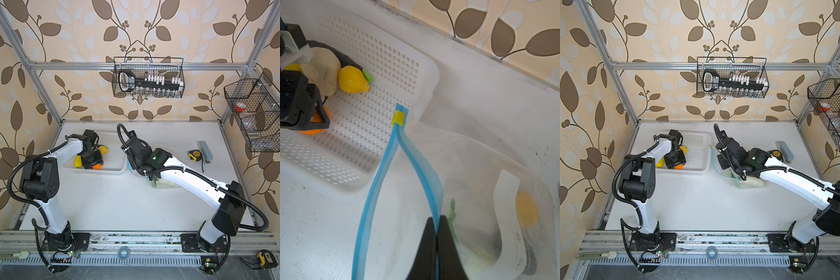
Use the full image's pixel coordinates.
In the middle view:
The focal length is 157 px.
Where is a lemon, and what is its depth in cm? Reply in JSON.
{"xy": [352, 80], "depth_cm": 32.4}
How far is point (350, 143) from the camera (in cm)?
32.5
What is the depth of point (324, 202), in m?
0.285
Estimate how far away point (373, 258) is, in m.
0.270
